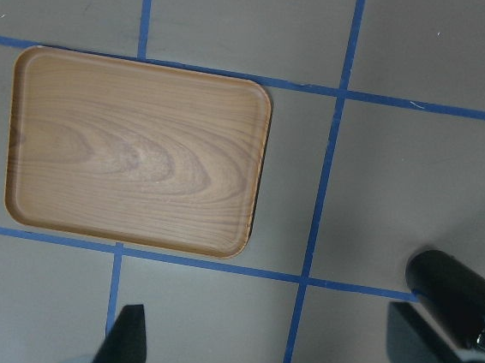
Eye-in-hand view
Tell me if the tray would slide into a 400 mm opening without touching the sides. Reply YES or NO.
YES
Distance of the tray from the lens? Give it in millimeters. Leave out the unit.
495
